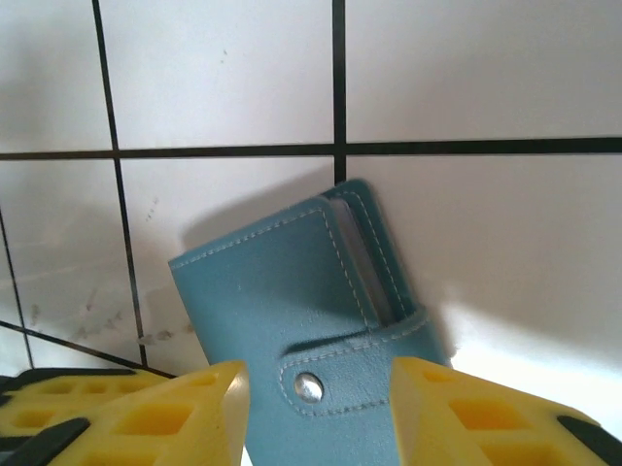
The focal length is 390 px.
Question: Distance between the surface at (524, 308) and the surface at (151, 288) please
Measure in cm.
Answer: 14.2

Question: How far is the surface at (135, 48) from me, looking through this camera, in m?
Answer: 0.141

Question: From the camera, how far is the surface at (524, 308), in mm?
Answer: 102

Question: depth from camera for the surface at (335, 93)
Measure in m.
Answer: 0.112

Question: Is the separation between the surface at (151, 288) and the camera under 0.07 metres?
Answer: No.

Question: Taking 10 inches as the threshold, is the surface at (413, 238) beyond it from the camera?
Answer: No.

